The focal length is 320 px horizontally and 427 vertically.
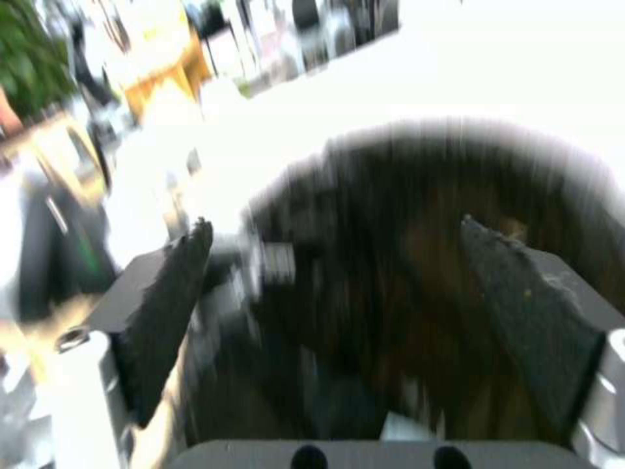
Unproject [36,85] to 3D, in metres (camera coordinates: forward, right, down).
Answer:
(2.414, -2.128, -0.847)

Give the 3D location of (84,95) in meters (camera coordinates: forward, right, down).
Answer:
(2.747, -2.001, -0.899)

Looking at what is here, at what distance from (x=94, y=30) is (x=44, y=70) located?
0.451 metres

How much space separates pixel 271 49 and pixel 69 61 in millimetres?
1782

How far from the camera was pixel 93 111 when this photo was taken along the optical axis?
2.759 m

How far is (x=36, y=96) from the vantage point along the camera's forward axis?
239.9cm

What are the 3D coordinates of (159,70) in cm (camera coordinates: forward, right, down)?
(169.5, -82.9, -65.6)

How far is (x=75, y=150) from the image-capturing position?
62.94 inches

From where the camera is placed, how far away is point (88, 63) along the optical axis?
269.4 centimetres

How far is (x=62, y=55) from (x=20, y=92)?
0.515 metres

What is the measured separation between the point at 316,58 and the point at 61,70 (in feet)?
7.197

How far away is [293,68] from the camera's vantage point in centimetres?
228.1

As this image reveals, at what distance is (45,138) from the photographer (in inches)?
56.56

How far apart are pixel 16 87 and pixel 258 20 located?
1781 mm

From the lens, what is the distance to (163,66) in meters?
1.694

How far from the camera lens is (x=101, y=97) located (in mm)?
2749

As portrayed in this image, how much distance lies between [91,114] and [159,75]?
5.104ft

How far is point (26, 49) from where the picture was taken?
2387mm
